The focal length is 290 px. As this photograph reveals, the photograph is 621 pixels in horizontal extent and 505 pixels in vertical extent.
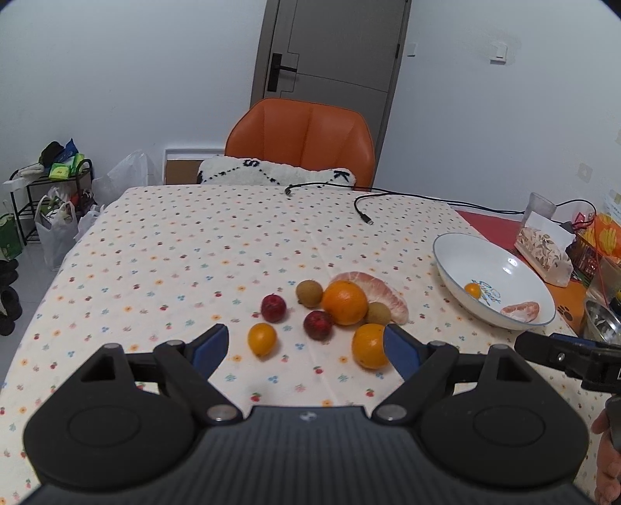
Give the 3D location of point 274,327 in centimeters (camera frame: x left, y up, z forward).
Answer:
(3.0, -6.1, 25.7)

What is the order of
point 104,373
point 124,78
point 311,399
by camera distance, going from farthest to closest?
point 124,78
point 311,399
point 104,373

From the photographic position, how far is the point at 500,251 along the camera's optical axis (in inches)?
15.75

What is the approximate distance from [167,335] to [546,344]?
29.0 centimetres

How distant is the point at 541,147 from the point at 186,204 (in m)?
1.113

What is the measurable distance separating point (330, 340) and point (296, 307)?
0.164ft

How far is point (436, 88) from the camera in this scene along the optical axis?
1.226m

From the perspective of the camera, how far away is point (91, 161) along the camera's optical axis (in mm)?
1359

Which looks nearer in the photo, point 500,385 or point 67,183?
point 500,385

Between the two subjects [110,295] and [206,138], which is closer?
[110,295]

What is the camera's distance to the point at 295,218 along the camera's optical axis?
1.476 feet

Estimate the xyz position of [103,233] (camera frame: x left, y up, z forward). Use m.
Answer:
(0.285, 0.037, 0.329)

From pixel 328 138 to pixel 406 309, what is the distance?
74.7 centimetres

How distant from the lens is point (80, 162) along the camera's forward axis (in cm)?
121.0

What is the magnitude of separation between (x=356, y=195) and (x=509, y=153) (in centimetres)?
79.5

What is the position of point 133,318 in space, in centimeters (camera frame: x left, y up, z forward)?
(16.2, -5.4, 22.8)

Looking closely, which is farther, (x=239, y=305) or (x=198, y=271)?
(x=198, y=271)

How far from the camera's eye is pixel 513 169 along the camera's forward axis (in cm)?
86.5

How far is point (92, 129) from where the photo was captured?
1.255 m

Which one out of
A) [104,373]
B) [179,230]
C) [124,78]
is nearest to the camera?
[104,373]

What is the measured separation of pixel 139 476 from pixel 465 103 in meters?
1.481

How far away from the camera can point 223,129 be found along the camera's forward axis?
1.528m

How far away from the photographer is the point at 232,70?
1338 millimetres
